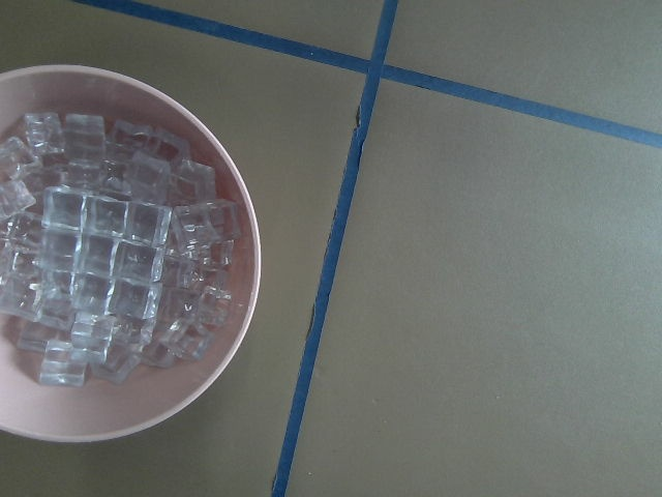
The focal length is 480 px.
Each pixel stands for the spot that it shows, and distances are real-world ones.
The point at (85, 156) and the point at (404, 293) are 23.7 cm apart.
The point at (375, 319) and the point at (280, 433) are 11.4 cm apart.
The point at (232, 79) and the point at (518, 318) are 28.1 cm apart.
In camera coordinates, the point at (375, 319) has a depth of 36.4 cm.
Comparing the point at (85, 156) with the point at (280, 433), the object at greater depth is the point at (280, 433).
